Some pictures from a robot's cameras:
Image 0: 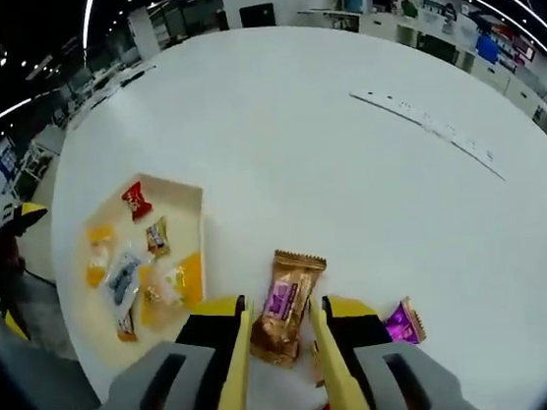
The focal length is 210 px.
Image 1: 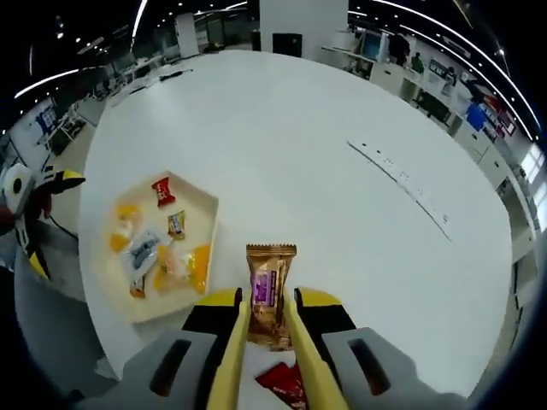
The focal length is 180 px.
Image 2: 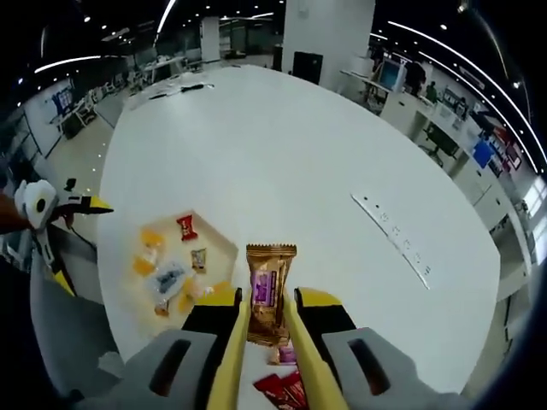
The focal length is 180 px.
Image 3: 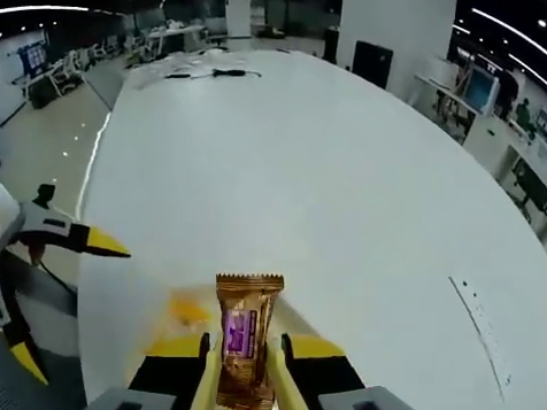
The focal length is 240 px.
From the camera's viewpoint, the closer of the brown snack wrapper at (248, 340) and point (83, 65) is the brown snack wrapper at (248, 340).
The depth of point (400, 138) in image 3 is 654 mm.
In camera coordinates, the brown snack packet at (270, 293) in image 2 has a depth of 121 mm.
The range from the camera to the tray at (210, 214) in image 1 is 223 mm.
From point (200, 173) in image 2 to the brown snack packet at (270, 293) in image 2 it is 353 mm.
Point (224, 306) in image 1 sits 79 mm from the camera.
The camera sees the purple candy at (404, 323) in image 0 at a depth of 108 mm.
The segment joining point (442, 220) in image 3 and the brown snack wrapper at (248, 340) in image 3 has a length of 487 mm.
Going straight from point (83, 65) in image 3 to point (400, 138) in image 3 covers 6692 mm.
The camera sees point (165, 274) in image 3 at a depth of 297 mm.
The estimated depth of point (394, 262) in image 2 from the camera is 288 mm.
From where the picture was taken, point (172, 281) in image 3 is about 291 mm away.
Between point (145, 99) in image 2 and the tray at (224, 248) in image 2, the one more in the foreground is the tray at (224, 248) in image 2.
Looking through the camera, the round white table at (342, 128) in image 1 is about 355 mm away.
